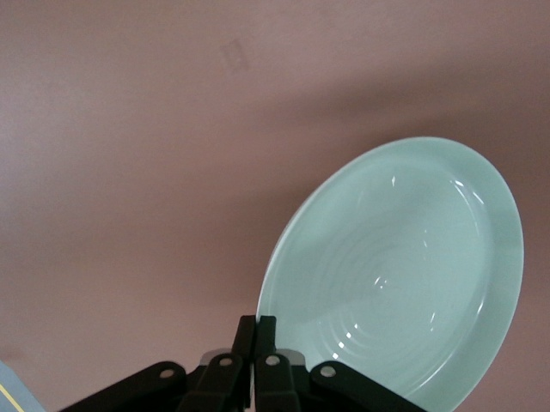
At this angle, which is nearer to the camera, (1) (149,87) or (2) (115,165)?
(1) (149,87)

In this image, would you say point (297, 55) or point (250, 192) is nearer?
point (297, 55)

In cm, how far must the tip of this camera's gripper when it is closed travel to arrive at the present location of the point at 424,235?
10.4

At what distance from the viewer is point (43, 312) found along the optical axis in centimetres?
60.1

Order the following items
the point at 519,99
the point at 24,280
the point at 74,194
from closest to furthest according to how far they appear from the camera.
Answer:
the point at 519,99, the point at 74,194, the point at 24,280

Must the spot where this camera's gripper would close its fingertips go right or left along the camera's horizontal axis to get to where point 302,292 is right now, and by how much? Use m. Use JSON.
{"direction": "right", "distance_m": 0.023}

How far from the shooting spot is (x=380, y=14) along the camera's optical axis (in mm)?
281

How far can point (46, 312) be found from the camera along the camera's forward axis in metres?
0.600

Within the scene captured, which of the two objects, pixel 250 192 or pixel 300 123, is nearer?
pixel 300 123

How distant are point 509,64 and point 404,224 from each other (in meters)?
0.208

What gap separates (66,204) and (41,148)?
8.1 centimetres

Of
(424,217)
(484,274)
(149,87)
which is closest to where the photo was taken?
(424,217)

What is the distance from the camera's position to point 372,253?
176 millimetres

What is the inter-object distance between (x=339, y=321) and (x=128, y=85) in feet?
1.088

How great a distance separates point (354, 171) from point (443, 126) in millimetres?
204

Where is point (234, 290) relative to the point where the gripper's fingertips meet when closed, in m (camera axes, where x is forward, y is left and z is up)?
(0.304, 0.051, -0.052)

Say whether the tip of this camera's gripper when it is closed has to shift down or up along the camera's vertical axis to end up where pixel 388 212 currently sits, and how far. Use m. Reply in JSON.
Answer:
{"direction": "up", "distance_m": 0.061}

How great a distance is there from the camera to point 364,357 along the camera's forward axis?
192 mm

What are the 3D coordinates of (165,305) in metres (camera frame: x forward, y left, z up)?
(0.516, 0.175, -0.149)

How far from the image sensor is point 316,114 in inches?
13.03

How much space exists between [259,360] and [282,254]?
0.054 meters

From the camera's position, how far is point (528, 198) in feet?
1.058

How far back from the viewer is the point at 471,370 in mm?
211

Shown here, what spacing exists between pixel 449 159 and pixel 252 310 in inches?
14.77

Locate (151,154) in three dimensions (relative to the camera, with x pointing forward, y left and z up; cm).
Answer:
(39.5, 15.0, 6.5)

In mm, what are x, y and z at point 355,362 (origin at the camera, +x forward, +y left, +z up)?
(191, -45, -88)

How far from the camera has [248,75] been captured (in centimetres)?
32.8
